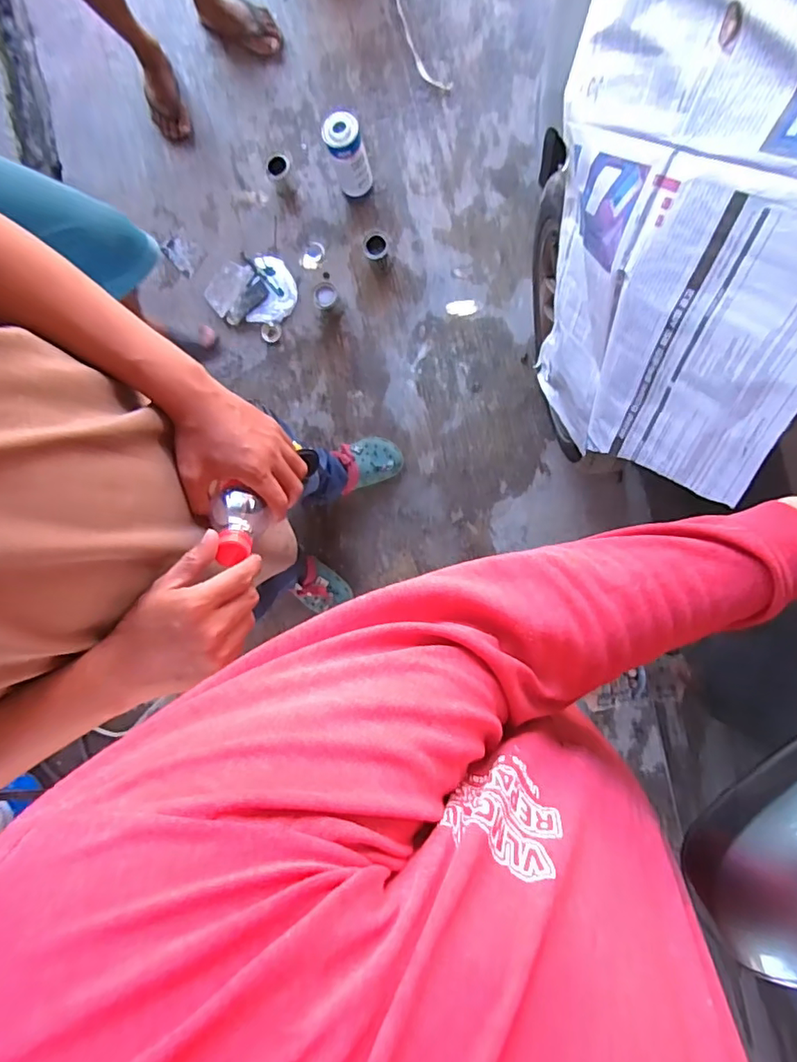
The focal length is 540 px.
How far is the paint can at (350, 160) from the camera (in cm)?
128.7
